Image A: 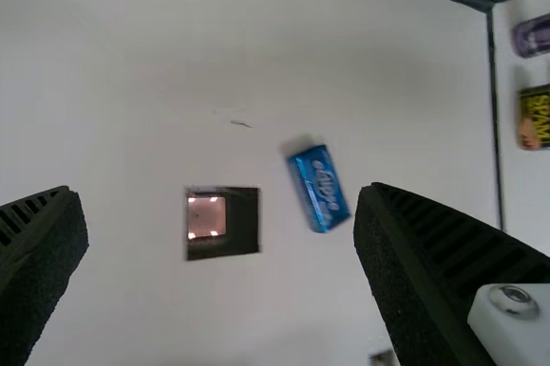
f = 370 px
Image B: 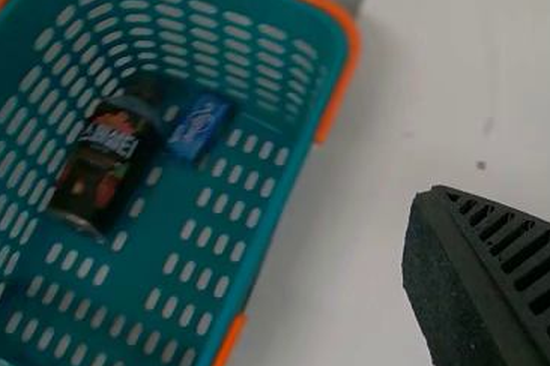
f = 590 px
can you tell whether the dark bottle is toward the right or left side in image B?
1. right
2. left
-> 2.
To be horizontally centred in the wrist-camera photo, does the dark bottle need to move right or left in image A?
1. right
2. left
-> 2.
